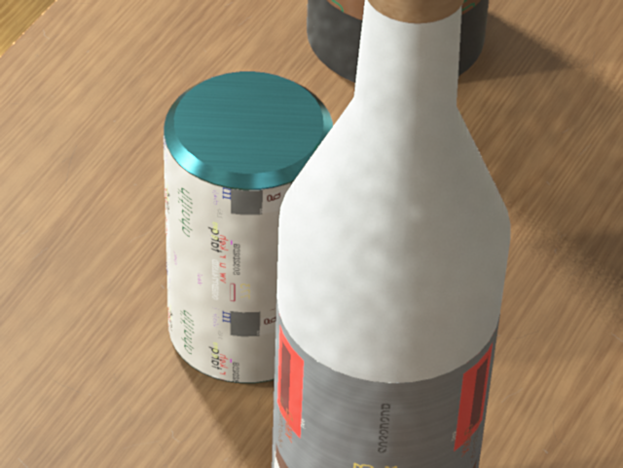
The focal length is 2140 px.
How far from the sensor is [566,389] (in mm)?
898

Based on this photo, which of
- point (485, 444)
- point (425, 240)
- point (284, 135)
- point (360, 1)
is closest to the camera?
point (425, 240)

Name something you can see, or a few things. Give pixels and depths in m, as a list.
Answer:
- can [232,214]: 0.818 m

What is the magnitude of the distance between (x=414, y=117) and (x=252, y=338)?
0.242 metres

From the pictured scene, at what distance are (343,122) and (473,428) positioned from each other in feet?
0.443

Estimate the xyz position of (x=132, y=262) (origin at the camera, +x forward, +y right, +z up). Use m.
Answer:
(0.941, -0.078, -0.013)

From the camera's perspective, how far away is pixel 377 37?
2.073 feet

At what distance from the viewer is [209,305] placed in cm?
86.0

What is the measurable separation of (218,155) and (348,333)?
0.482ft

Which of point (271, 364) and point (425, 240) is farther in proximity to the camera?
point (271, 364)

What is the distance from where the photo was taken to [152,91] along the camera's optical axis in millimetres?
1019

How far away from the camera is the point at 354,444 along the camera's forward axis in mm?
727

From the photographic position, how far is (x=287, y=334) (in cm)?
71.7

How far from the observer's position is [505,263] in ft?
2.297

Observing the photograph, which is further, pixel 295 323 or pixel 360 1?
pixel 360 1

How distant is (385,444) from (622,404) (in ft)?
0.652

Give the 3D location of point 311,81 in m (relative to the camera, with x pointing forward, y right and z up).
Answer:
(1.027, 0.000, 0.073)

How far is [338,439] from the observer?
2.390 feet
